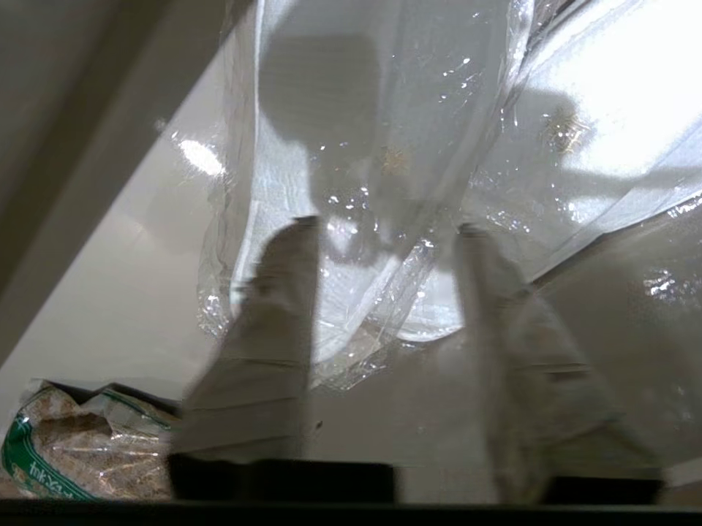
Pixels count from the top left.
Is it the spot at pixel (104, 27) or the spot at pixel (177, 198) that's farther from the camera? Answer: spot at pixel (177, 198)
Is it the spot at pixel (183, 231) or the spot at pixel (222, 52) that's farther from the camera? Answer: spot at pixel (183, 231)
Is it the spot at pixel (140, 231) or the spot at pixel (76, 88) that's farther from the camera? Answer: spot at pixel (140, 231)
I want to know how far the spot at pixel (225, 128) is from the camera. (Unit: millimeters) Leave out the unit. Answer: 269
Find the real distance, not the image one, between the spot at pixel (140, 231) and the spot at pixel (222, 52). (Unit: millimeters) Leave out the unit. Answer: 144
